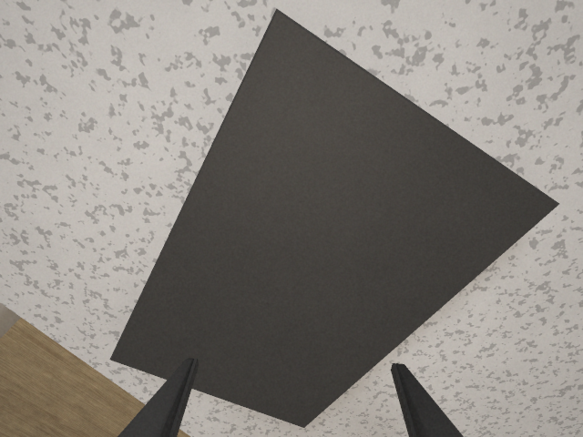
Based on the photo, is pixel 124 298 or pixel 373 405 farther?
pixel 373 405

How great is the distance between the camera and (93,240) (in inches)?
7.61

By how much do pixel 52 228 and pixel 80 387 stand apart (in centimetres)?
149.5

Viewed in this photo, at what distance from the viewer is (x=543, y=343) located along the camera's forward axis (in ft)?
0.748

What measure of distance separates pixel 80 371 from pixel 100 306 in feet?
4.472

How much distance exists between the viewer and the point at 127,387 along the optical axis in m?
0.265

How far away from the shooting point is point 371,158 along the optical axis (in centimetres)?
14.3

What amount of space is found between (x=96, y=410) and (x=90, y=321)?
1.552m

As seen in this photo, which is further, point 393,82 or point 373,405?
point 373,405

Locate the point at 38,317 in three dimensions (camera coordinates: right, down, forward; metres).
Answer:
(-0.176, 0.069, 0.227)

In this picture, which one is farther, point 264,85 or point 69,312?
point 69,312

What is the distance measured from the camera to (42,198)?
18.0 centimetres

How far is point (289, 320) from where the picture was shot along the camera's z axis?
194 millimetres

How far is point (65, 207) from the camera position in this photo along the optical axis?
0.598 ft

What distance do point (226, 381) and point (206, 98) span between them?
0.185 m

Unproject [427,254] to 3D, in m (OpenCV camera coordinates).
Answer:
(0.070, 0.019, 0.168)

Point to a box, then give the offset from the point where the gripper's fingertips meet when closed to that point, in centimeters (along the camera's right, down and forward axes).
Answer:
(319, 234), offset (1.3, -5.4, 2.4)

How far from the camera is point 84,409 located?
139.3 centimetres
